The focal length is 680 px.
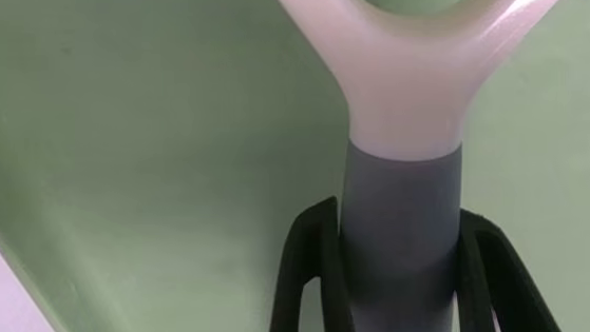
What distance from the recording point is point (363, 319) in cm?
13.9

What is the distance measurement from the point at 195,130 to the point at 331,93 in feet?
0.089

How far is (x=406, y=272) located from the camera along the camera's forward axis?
13.2 centimetres

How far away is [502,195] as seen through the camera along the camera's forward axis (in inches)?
5.43

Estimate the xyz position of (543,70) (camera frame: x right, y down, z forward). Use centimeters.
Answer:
(4.6, -1.7, 12.4)

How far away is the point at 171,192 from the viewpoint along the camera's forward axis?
5.55 inches

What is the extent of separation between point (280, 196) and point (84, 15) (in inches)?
1.93

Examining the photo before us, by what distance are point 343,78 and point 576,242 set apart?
0.217 feet

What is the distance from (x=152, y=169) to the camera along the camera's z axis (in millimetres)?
138

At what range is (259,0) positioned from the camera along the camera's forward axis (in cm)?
12.1

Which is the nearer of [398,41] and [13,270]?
[398,41]

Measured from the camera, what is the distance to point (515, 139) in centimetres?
13.2

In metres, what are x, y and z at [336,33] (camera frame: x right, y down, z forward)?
(0.007, -0.021, 0.115)

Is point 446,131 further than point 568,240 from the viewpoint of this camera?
No

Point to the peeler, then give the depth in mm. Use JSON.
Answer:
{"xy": [400, 310], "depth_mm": 135}

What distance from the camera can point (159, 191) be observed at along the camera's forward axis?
14.1cm

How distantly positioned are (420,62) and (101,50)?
0.056m
